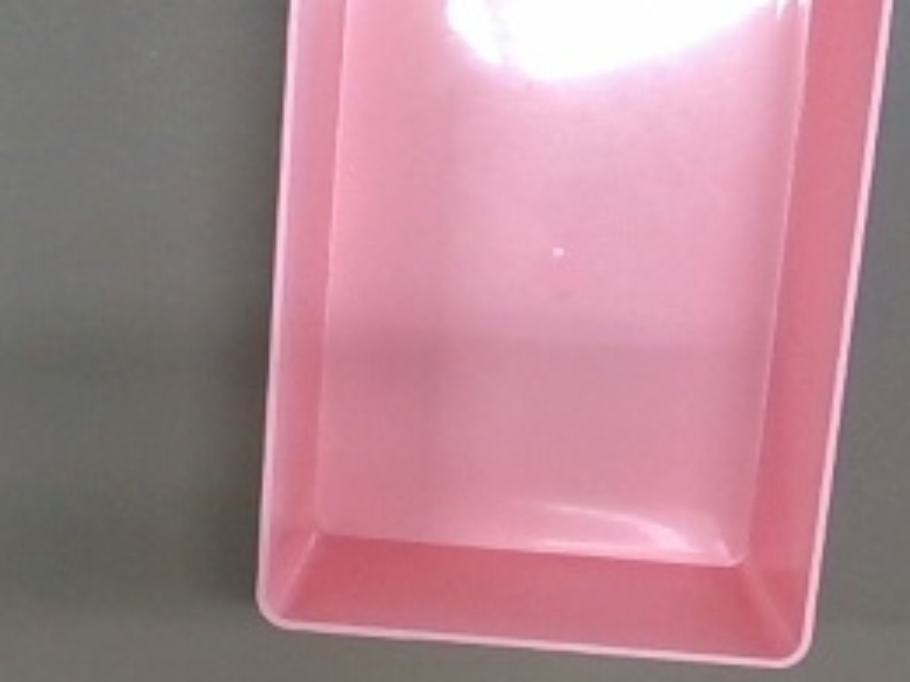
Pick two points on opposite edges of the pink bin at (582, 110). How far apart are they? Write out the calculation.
Actual size ≈ 24.6 cm
Edge pixels: (276, 243), (852, 290)
Apparent size = √((852 − 276)² + (290 − 243)²) = 578 px
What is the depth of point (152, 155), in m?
0.650
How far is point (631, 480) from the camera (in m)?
0.676
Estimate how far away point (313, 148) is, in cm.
60.1
